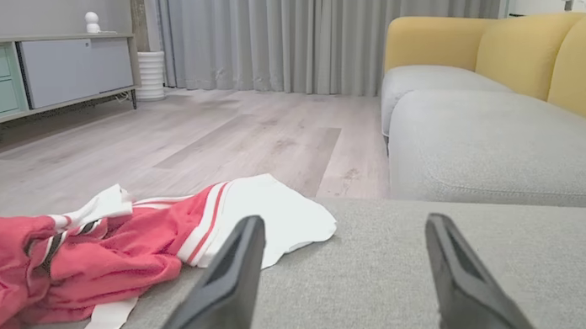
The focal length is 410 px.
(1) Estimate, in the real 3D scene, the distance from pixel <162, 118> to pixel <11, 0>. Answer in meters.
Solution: About 0.98 meters, straight-line.
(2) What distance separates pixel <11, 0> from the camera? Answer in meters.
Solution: I'd say 2.44 meters.
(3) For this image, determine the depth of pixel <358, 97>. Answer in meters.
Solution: 3.60 meters, roughly.
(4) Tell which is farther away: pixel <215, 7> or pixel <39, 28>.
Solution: Pixel <215, 7> is more distant.
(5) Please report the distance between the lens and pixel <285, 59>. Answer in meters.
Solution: Roughly 3.82 meters.
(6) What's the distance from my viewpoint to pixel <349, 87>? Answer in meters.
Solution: 3.77 meters or so.
